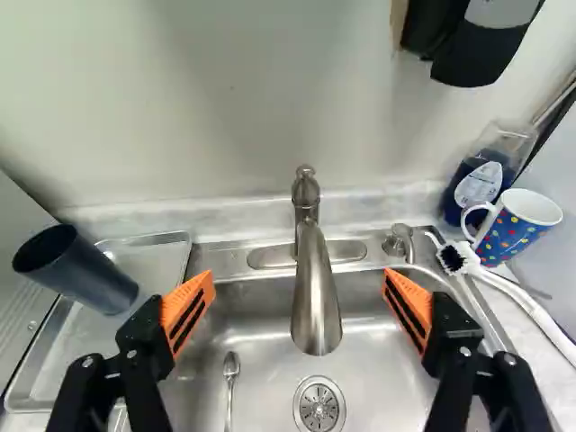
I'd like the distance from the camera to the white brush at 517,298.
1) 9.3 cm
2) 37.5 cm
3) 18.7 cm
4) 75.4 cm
2)
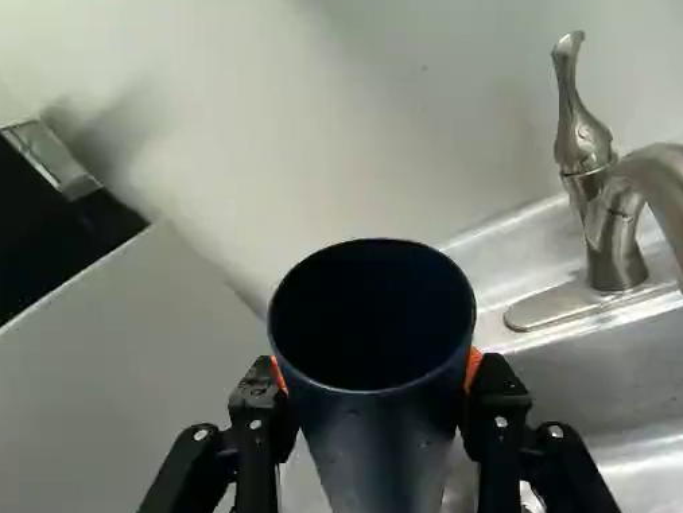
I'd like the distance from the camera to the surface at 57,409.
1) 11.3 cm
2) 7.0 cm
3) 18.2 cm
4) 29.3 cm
4)
